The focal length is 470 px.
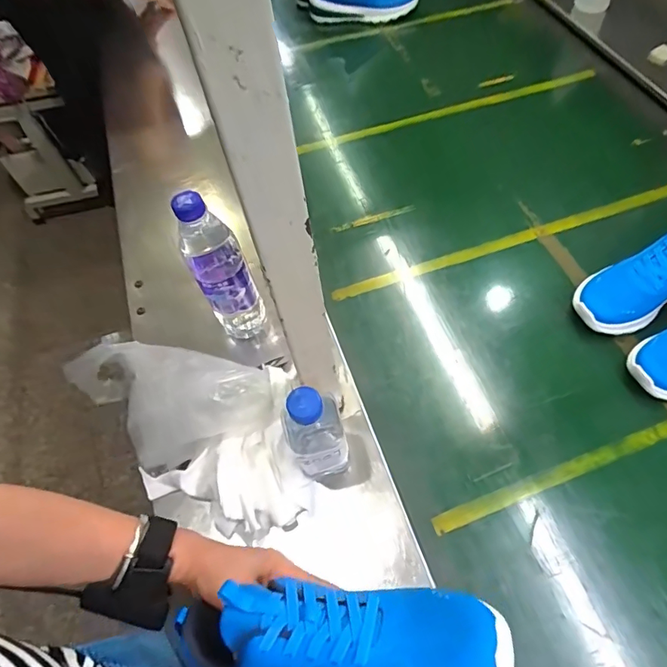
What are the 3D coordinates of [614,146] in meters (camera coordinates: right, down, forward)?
(0.702, -0.467, 1.123)

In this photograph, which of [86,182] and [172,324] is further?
[86,182]

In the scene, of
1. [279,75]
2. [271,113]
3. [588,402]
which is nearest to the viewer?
[279,75]

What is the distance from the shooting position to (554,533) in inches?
20.32

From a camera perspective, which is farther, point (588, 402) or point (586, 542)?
point (588, 402)

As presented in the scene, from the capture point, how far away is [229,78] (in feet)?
0.743

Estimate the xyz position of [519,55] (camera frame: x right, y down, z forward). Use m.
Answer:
(0.431, -0.641, 1.051)

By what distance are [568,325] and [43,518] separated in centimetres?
63.2

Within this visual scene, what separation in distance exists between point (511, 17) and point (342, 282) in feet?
2.679

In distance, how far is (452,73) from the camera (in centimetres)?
103.4

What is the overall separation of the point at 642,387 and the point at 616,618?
0.265 m

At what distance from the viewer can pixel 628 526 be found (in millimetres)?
511

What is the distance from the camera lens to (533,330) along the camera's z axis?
648 millimetres

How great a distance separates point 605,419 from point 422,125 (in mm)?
653

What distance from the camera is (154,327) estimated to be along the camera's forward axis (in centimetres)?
71.6

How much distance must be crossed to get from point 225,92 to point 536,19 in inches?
44.52

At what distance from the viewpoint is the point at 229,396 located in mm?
527

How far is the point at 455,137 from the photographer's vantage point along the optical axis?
3.144 ft

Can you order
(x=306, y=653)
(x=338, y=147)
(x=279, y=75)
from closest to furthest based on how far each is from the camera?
(x=279, y=75) → (x=306, y=653) → (x=338, y=147)

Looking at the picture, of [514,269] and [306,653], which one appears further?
[514,269]

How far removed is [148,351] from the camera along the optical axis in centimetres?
62.8

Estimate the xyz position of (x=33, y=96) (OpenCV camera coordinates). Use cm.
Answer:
(-84.7, -67.6, 139.2)

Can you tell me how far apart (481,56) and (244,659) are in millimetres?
1177
